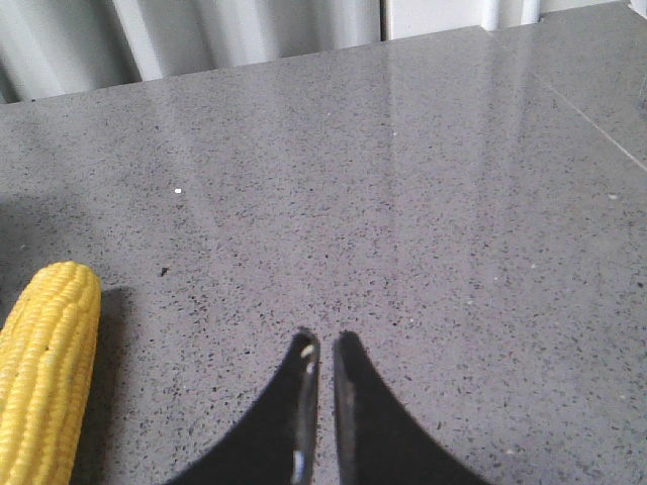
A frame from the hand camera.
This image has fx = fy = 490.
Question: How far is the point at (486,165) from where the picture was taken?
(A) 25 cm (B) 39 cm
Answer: (B) 39 cm

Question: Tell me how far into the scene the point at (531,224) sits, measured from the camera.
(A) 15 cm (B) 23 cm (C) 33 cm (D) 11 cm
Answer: (C) 33 cm

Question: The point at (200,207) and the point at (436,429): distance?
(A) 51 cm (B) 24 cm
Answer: (B) 24 cm

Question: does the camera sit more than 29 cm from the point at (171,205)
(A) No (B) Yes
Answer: (B) Yes

